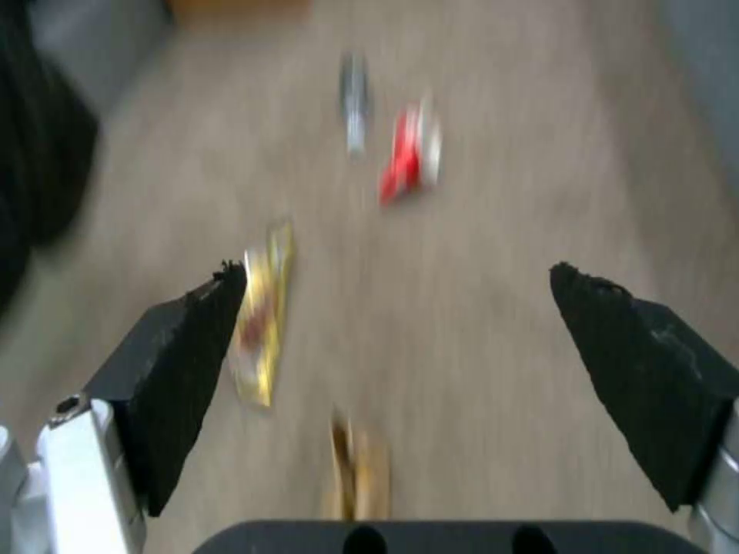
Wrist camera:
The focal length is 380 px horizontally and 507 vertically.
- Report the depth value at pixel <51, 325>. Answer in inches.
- Maybe 22.3 in.
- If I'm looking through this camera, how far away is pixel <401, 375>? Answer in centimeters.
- Pixel <401, 375> sits about 44.1 cm away.
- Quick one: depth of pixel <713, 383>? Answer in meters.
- I'd say 0.072 m.
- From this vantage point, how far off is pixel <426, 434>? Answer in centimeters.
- Close to 40.5 cm.
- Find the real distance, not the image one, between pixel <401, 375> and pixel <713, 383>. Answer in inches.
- Approximately 14.9 in.
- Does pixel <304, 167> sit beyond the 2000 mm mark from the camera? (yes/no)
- No
